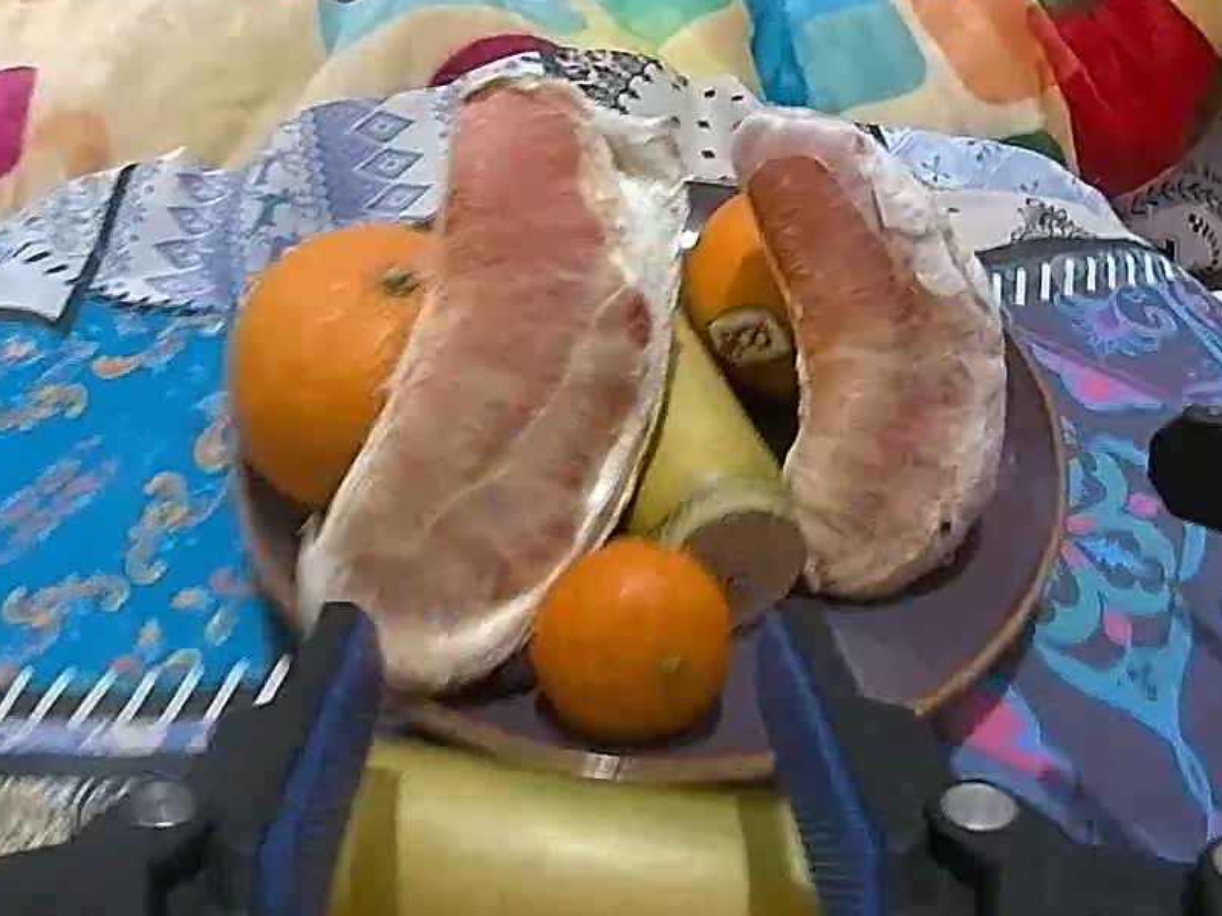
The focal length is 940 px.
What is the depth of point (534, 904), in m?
0.122
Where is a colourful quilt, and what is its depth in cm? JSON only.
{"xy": [107, 60], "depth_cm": 43.6}
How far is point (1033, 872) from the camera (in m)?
0.062
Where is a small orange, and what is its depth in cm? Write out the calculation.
Location: (633, 626)
Edge pixels: (539, 617), (726, 670)
Size in pixels = √((726 - 539)² + (670 - 617)²) = 194 px
Physical size ≈ 3.2 cm
Distance = focal length · physical size / size in pixels = 940 · 3.2 / 194 = 15.5 cm
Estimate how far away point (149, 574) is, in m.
0.198
